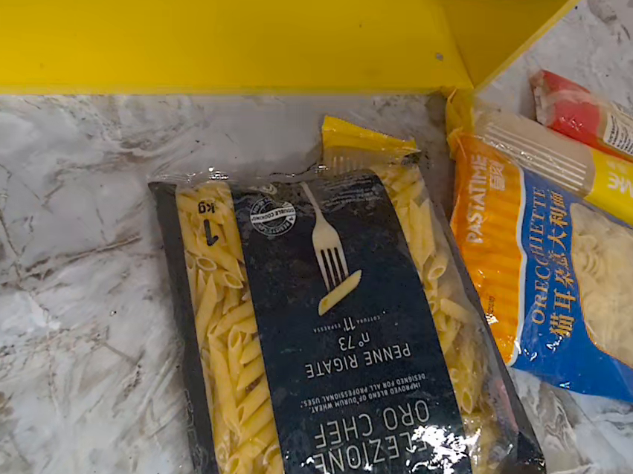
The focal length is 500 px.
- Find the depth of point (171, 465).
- It's roughly 0.313 m from the lens.
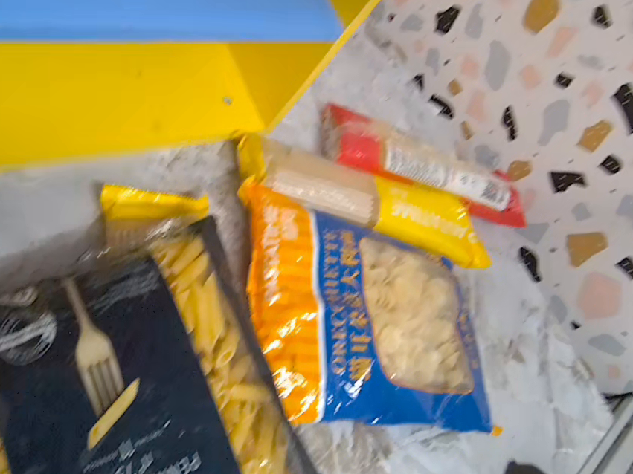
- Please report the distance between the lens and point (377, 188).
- That's 0.520 m.
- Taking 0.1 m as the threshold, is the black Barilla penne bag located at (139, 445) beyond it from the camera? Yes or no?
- Yes.
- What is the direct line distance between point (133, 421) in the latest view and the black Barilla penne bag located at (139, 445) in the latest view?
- About 0.012 m, straight-line.
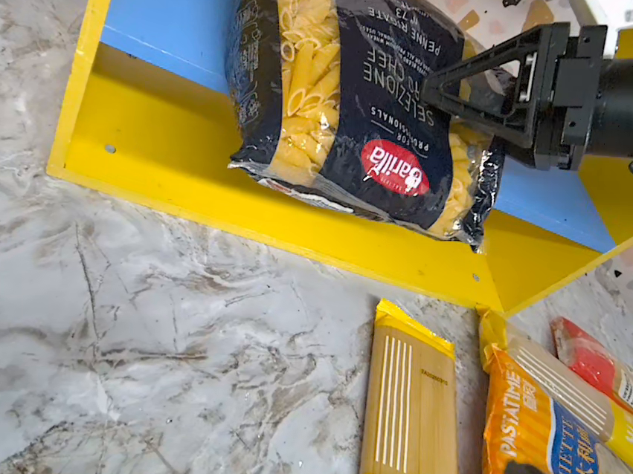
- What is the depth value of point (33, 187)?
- Somewhere near 0.363 m.
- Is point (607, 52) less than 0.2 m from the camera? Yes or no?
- No.
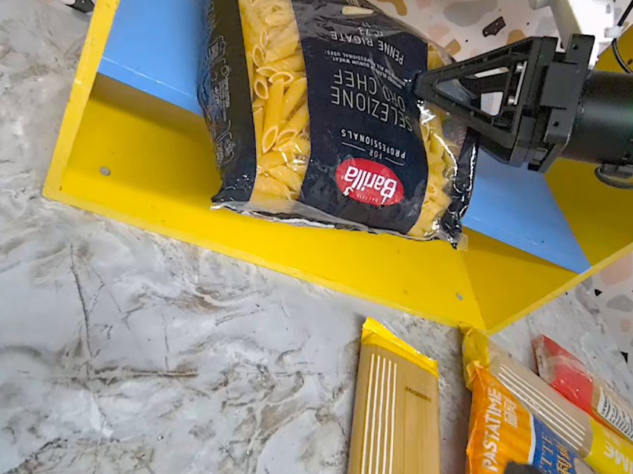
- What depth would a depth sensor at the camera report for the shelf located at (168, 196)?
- 0.450 m or so.
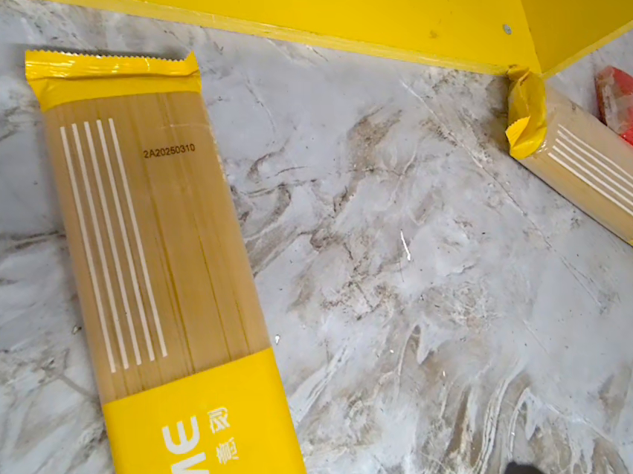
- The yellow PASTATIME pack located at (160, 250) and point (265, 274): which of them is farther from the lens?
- Point (265, 274), by depth.
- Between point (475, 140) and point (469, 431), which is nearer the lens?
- point (469, 431)
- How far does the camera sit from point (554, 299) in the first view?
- Maybe 0.424 m.
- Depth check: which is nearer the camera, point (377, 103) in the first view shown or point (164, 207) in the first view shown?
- Looks like point (164, 207) in the first view shown.
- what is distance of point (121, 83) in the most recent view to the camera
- Close to 0.240 m.
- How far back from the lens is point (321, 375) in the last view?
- I'd say 0.283 m.
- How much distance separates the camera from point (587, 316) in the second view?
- The camera is 0.728 m from point (587, 316) in the second view.
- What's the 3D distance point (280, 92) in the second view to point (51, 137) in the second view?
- Around 0.213 m.
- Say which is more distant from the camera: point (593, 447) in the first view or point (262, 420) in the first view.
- Point (593, 447) in the first view is further away.
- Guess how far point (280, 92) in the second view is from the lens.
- Close to 0.479 m.
